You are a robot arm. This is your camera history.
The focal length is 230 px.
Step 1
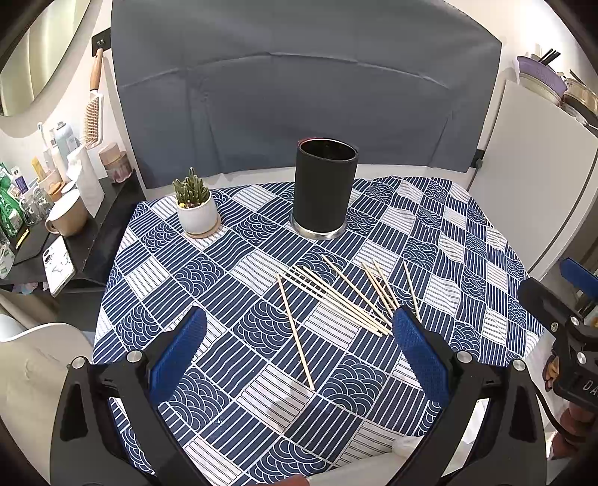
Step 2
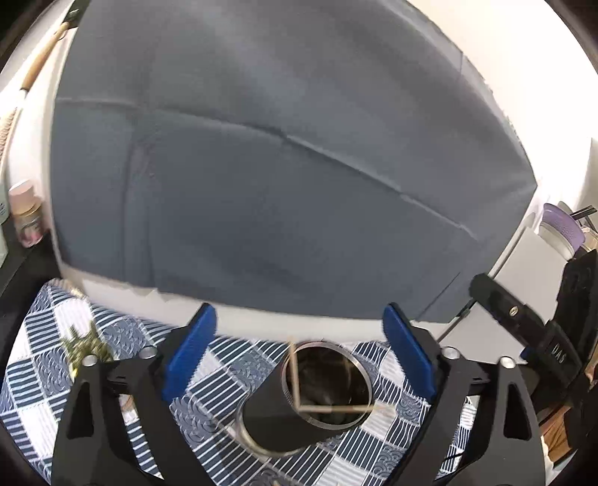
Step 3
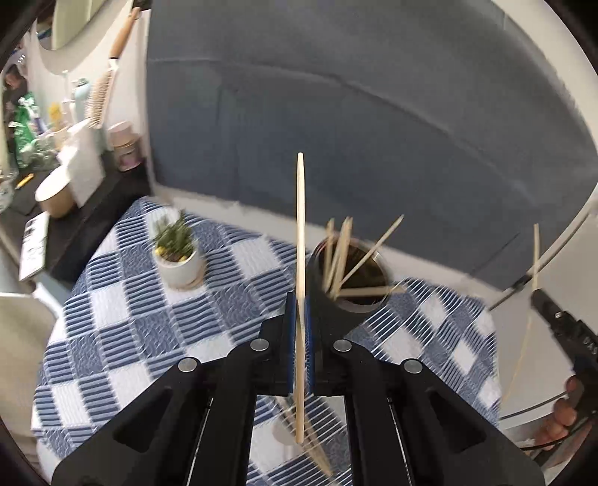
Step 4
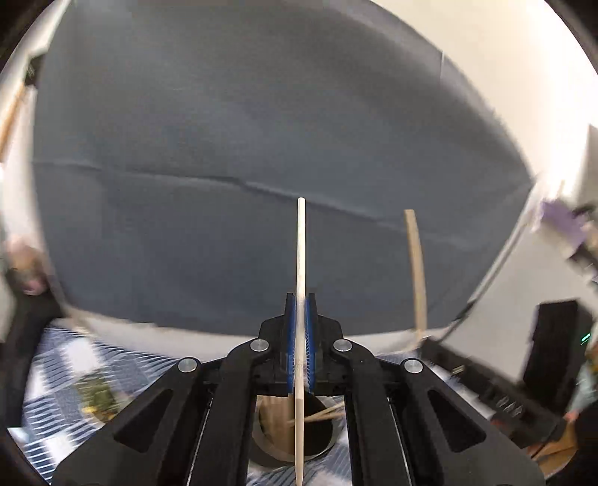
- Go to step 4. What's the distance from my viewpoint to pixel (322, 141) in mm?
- 256 mm
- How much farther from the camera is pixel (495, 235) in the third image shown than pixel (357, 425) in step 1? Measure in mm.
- 216 mm
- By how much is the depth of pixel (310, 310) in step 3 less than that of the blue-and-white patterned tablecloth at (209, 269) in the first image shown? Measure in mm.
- 269 mm
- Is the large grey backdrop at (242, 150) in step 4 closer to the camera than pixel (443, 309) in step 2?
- Yes
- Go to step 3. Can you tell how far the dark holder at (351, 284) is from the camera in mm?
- 319 mm
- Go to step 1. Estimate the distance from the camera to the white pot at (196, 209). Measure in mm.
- 373 mm
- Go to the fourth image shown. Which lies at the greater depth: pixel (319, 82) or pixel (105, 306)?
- Pixel (105, 306)
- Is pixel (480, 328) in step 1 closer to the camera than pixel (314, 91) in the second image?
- No
